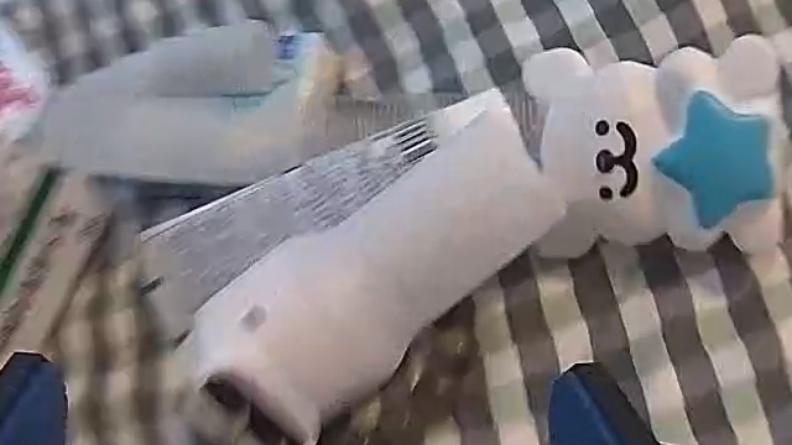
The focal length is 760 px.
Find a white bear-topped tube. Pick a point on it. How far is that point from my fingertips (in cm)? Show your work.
Where the fingertips would meet: at (315, 372), depth ≈ 12.9 cm
White bear-topped tube: at (313, 329), depth ≈ 17.0 cm
Ahead = object depth − fingertip depth = 17.0 − 12.9 = 4.1 cm
Right of the fingertips ≈ 0.0 cm
Down from the fingertips ≈ 0.1 cm
Distance = √(ahead² + right² + down²) = √(4.1² + 0.0² + 0.1²) = 4.1 cm
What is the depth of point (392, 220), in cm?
17.4
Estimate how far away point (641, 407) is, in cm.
16.1
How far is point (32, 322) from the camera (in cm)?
23.4
